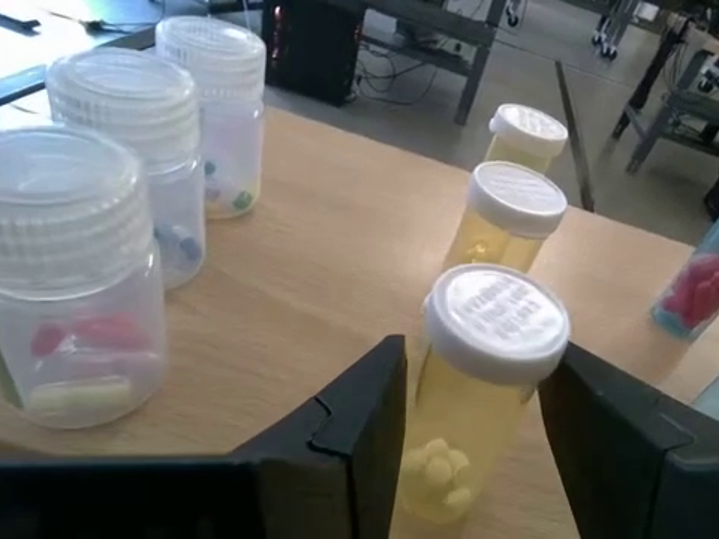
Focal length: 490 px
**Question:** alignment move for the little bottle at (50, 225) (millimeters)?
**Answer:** 78 mm to the left / 33 mm up.

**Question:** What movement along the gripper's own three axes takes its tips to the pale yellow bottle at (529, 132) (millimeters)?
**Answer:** 22 mm to the right / 42 mm up / 74 mm forward.

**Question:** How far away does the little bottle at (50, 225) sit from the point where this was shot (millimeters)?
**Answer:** 85 mm.

